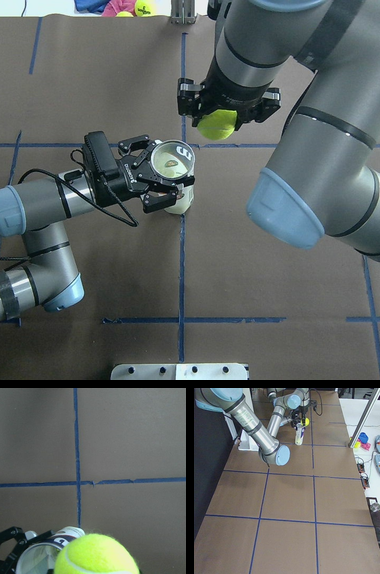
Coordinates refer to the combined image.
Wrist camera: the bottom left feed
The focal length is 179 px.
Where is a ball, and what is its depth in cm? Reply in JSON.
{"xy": [95, 554], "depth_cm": 14.0}
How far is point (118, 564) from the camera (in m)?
0.136
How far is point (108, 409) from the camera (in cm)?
45.5
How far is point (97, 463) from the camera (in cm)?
44.5
